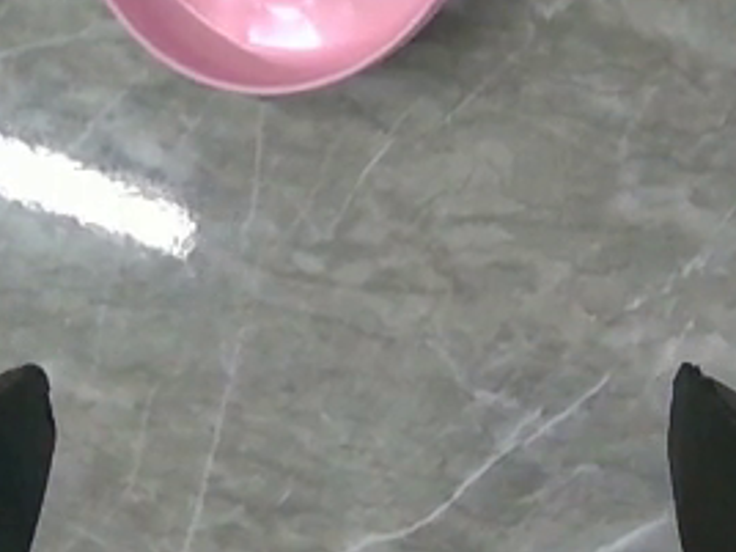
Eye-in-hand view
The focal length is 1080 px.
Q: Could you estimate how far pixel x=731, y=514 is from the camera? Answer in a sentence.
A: The depth is 4.7 in.
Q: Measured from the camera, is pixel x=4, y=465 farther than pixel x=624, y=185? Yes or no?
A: No
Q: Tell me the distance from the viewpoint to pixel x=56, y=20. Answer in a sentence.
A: The depth is 12.4 in.
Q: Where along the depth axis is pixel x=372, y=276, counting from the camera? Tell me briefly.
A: 12.5 in or so.
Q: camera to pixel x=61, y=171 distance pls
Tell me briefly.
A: Depth: 12.7 in.
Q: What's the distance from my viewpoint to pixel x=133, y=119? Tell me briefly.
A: Looks like 12.5 in.
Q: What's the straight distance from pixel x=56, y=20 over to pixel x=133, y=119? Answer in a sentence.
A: It comes to 1.4 in.
